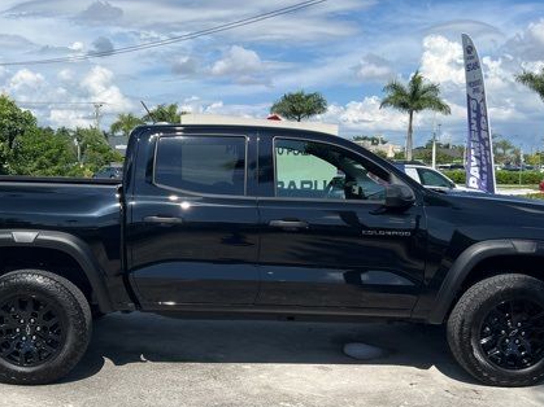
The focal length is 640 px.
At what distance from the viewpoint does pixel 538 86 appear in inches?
1664

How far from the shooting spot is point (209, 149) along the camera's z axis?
4.69 m

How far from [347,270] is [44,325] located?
2179 millimetres

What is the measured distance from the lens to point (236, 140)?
184 inches

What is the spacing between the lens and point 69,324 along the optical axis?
433 cm

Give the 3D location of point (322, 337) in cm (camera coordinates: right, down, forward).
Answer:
(46, 122, 578)

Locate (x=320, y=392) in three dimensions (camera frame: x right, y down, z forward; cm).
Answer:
(34, 134, 449)

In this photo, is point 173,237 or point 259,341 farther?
point 259,341

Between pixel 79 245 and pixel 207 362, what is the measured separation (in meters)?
1.45

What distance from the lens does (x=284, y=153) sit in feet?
15.5

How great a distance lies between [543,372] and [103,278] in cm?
322

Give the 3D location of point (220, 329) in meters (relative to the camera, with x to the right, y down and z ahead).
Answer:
(-0.49, 1.19, 5.94)

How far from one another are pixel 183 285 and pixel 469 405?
2.12 metres

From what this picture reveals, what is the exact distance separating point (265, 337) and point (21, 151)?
22.0m

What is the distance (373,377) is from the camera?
15.9 ft

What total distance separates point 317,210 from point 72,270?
6.08 ft

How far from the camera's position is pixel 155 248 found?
4406 millimetres

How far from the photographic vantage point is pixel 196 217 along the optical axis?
442 centimetres

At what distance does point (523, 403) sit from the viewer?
4.45 meters

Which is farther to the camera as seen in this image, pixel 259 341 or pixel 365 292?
pixel 259 341

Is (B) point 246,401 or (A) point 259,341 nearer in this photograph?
(B) point 246,401
